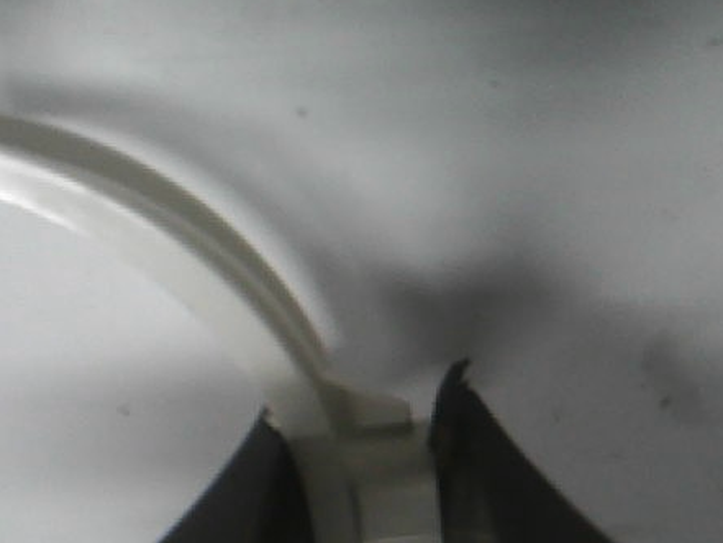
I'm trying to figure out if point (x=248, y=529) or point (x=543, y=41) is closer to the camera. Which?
Point (x=248, y=529)
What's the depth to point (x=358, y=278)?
13.2cm
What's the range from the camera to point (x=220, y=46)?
12.4cm
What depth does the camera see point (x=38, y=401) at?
14.5cm
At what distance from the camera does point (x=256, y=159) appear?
12.8cm
